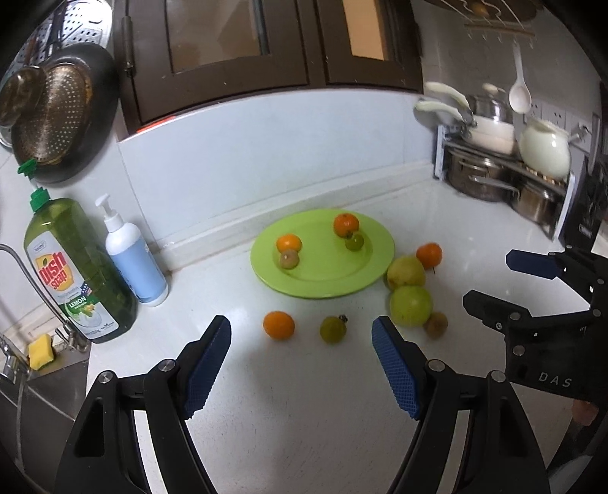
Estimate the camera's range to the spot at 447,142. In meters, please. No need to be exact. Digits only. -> 0.48
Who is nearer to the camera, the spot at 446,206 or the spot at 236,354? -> spot at 236,354
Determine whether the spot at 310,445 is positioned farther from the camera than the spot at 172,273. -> No.
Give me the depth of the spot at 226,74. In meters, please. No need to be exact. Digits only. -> 0.31
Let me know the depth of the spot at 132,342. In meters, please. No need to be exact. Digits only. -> 0.26
